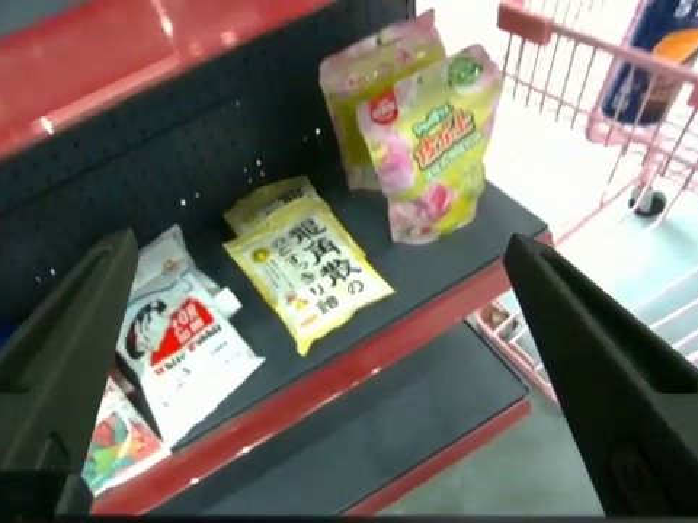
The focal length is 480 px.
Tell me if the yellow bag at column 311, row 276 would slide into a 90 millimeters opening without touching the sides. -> No
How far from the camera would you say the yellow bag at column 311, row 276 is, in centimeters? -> 57.8 centimeters
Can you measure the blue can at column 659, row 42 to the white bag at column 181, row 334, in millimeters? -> 572 millimeters
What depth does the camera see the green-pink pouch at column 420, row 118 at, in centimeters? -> 51.1 centimeters
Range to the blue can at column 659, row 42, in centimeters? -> 46.8 centimeters
